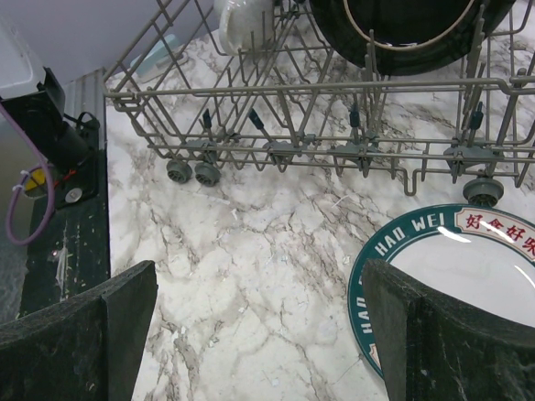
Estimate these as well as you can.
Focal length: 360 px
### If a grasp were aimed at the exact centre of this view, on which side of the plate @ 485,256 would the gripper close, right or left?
Left.

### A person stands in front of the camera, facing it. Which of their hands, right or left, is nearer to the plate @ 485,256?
Left.

